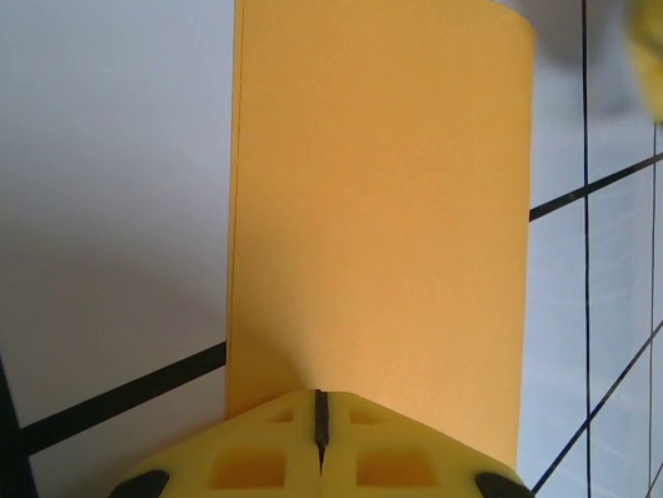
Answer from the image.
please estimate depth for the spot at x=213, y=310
About 0.080 m.
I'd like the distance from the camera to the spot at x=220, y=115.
About 0.078 m.
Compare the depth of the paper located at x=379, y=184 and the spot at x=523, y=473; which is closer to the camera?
The paper located at x=379, y=184.
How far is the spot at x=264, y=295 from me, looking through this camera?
About 0.087 m.
